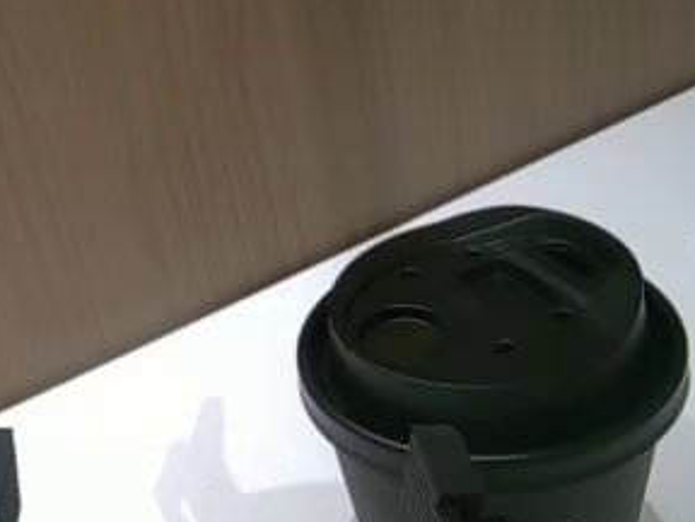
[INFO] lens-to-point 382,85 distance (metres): 0.443
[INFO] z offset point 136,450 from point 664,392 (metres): 0.150
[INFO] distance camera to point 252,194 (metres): 0.424
